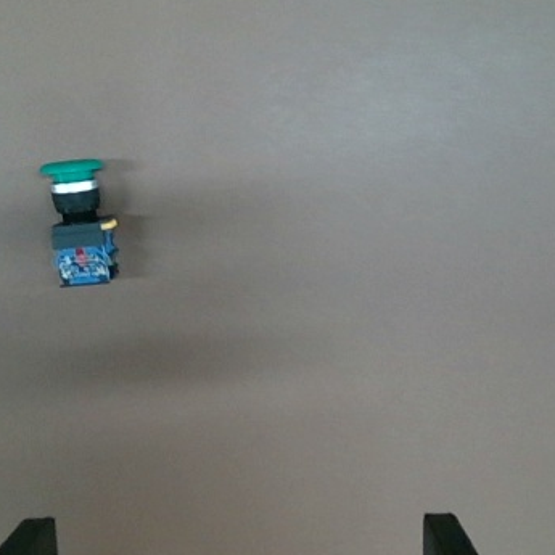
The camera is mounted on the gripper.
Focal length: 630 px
(1) From the fingertips, how would one move along the gripper's axes to arrive at the green cap?
Solution: left by 11.2 centimetres, up by 11.4 centimetres, forward by 23.4 centimetres
